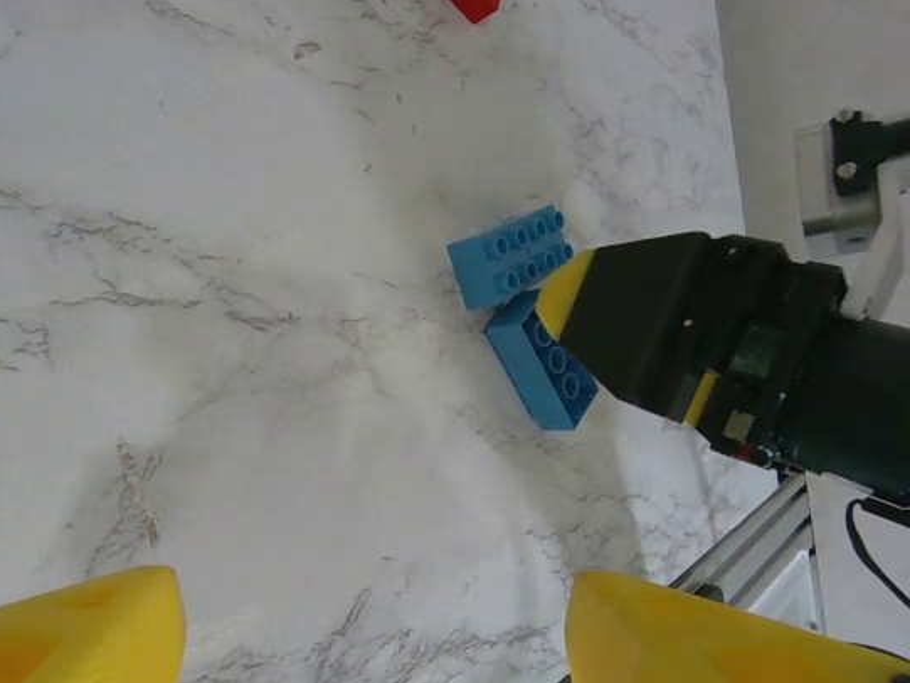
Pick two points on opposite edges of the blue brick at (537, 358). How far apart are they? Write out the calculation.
Actual size ≈ 6.8 cm
Edge pixels: (504, 306), (579, 422)
Apparent size = √((579 − 504)² + (422 − 306)²) = 138 px
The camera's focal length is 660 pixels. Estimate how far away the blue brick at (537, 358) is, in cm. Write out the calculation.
Distance from the camera = focal length × actual size / apparent size = 660 × 6.8 / 138 = 32.5 cm
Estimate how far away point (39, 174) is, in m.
0.190
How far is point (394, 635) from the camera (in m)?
0.270
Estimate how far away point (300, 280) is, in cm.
24.8
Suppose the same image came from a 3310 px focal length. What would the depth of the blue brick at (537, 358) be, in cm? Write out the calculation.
Distance from the camera = focal length × actual size / apparent size = 3310 × 6.8 / 138 = 163.1 cm
